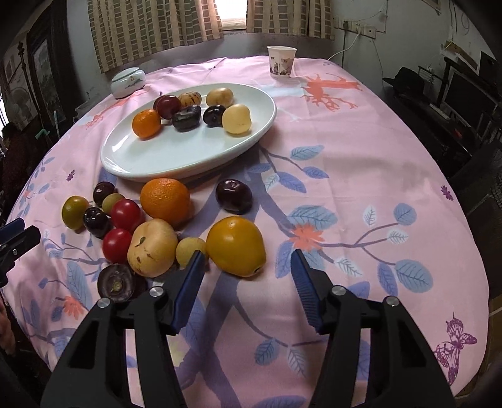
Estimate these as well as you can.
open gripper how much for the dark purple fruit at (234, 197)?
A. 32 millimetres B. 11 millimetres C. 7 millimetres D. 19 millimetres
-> A
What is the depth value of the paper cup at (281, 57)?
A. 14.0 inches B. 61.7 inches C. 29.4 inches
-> A
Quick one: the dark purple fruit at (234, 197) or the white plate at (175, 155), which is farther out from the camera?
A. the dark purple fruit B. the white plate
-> B
